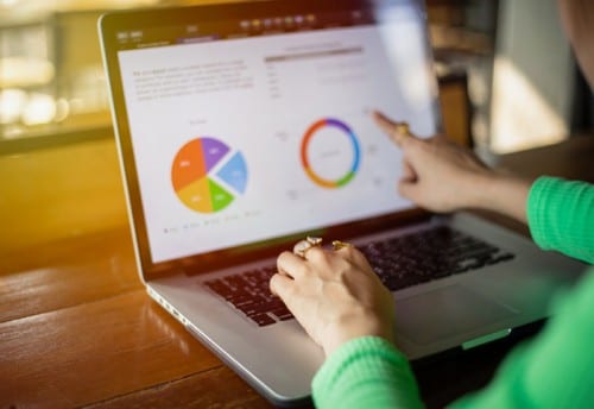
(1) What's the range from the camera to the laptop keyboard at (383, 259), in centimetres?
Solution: 96.7 centimetres
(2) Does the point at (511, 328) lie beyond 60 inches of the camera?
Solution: no
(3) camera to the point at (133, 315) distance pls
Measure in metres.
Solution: 0.901 metres
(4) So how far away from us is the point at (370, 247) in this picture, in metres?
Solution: 0.996 metres
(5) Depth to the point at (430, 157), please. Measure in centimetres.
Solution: 103.9 centimetres
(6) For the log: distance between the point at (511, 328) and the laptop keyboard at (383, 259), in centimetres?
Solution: 15.6 centimetres
